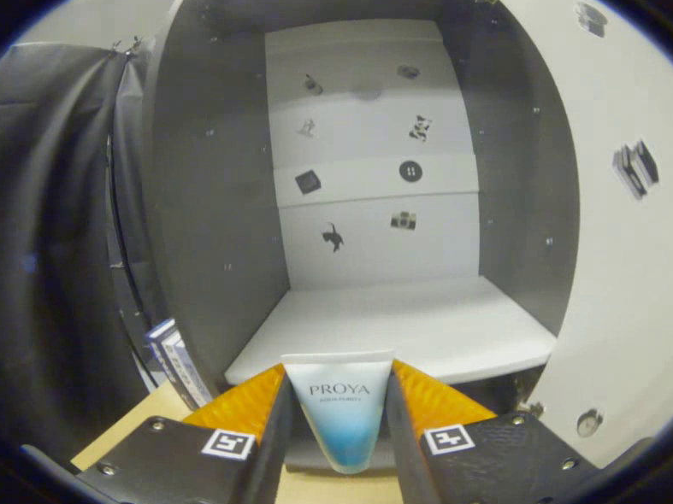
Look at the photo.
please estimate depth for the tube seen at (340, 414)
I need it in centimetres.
The estimated depth of the tube seen at (340, 414) from the camera is 12.1 centimetres.
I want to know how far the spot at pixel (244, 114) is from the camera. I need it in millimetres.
The camera is separated from the spot at pixel (244, 114) by 343 millimetres.
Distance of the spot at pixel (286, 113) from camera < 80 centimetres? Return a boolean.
true
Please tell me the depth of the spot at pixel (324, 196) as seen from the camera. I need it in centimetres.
Measured from the camera, the spot at pixel (324, 196) is 46.4 centimetres away.
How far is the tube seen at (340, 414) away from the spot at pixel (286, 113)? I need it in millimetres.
The real-world distance between the tube seen at (340, 414) and the spot at pixel (286, 113) is approximately 506 millimetres.
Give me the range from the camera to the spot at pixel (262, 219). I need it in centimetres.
The estimated depth of the spot at pixel (262, 219) from the camera is 40.3 centimetres.
